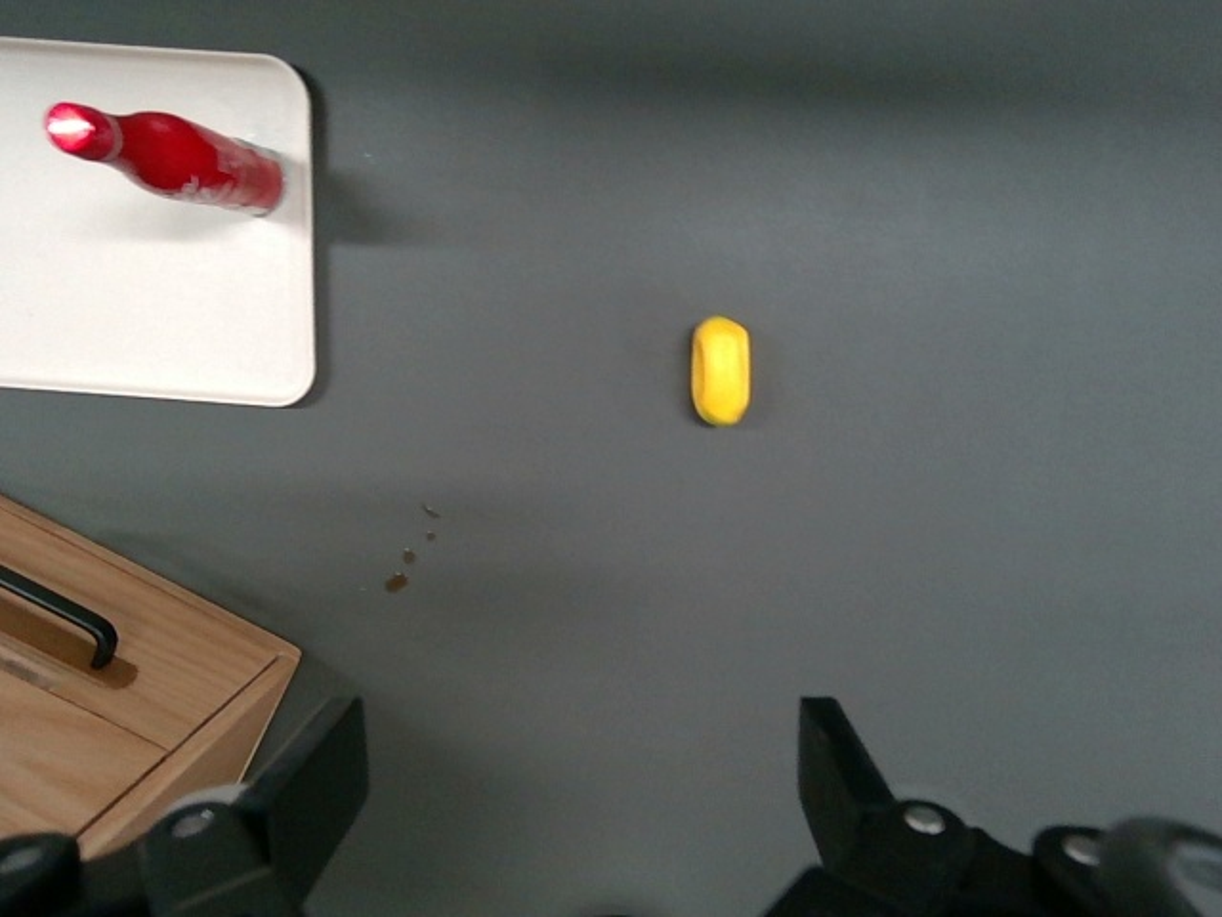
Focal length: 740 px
<question>Could you tell me the width of the bottle seen at column 168, row 157? Answer in inches.</question>
<answer>2.0 inches</answer>
<question>Checking: how far is the bottle seen at column 168, row 157 from my camera right now? Answer in inches.</question>
<answer>17.6 inches</answer>
